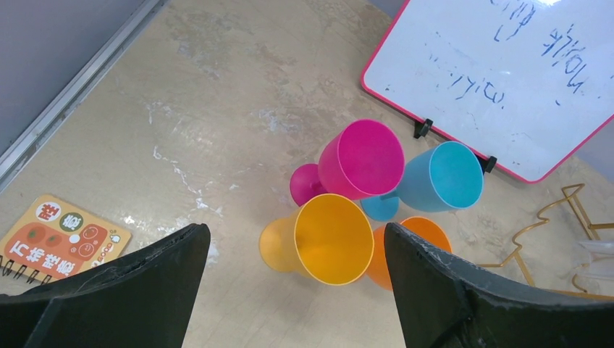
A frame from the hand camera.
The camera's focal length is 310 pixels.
Query: If the yellow cup at (316, 243) started tipping sideways toward the small orange card at (60, 242), which side of the yellow cup at (316, 243), left or right as the camera sees it, would need a brace?
Result: Left.
Query: To slide the small orange card at (60, 242) away from the centre of the photo, which side of it should I push, right or left?
Result: Right.
